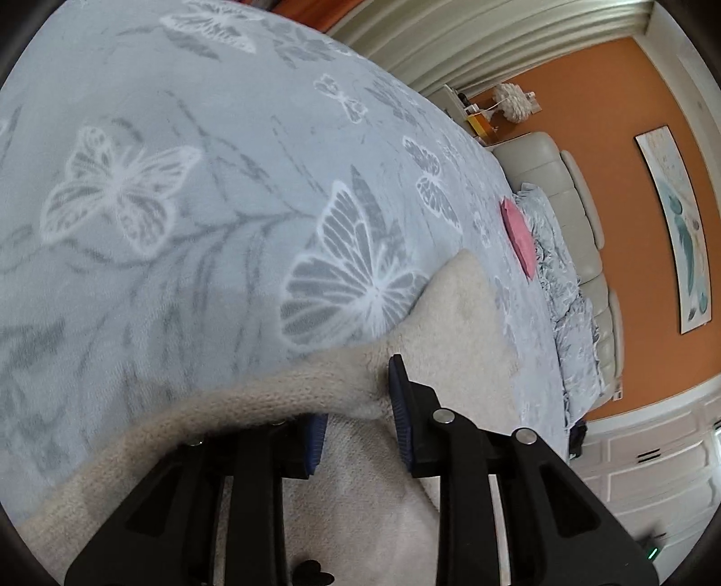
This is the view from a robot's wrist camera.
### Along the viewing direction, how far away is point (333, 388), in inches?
4.0in

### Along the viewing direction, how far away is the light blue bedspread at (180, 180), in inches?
3.6in

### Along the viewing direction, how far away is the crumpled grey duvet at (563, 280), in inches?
40.6in

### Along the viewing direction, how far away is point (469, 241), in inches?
13.5in

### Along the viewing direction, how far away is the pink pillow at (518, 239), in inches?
25.5in

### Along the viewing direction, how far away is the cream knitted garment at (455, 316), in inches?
8.9in

